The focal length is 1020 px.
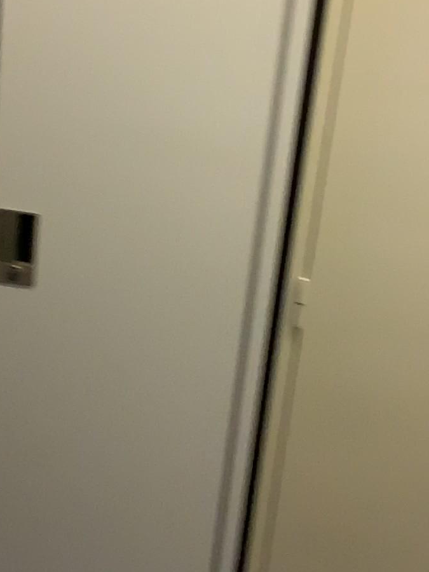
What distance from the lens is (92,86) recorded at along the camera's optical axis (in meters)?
1.61

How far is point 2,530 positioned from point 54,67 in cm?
87

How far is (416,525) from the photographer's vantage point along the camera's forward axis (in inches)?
73.5

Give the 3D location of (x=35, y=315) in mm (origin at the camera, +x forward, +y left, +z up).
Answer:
(1770, 309, -50)

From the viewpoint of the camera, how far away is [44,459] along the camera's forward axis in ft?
6.13

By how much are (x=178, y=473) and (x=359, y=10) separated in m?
0.86

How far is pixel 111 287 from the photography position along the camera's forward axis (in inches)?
68.3

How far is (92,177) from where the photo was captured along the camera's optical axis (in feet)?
5.48

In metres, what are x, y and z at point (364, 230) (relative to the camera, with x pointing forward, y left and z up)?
(1.68, -0.25, 0.09)

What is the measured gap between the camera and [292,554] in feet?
6.27

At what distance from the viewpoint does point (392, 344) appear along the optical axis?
1.75 metres

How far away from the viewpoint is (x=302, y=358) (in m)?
1.77

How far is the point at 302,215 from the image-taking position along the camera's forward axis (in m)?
1.68

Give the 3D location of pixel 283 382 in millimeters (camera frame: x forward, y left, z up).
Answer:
(1782, -119, -165)
